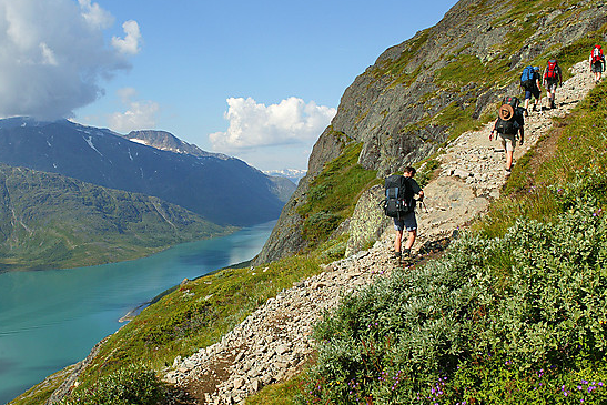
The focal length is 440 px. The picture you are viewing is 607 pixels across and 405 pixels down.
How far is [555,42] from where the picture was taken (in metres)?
49.3

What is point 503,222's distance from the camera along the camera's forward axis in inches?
425

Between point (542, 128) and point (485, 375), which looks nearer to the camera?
point (485, 375)

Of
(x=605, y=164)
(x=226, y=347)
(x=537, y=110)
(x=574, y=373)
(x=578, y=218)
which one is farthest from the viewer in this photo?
(x=537, y=110)

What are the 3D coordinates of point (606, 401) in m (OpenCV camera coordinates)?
(3.67, 2.45, 5.79)

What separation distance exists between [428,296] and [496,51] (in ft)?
214

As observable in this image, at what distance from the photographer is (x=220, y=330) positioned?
55.0 feet

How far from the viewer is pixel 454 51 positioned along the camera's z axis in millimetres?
76366

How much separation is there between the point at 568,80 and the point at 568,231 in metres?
30.7

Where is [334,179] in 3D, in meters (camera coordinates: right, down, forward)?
(3.95, -3.11, 61.43)

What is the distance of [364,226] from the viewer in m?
20.5

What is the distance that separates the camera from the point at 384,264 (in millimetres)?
14694

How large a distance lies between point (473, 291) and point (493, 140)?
16929 millimetres

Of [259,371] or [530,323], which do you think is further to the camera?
[259,371]

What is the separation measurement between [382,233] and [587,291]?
11997mm

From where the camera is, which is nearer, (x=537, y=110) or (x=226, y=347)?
(x=226, y=347)

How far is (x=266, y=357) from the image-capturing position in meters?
11.5

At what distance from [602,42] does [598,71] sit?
15.9m

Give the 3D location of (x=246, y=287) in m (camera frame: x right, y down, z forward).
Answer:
(-3.49, 5.15, 25.88)

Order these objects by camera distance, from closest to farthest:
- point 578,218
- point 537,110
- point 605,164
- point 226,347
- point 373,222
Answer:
point 578,218 < point 605,164 < point 226,347 < point 373,222 < point 537,110

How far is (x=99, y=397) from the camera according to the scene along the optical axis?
31.1ft

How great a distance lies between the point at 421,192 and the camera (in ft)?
44.2

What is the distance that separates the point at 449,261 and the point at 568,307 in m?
2.53
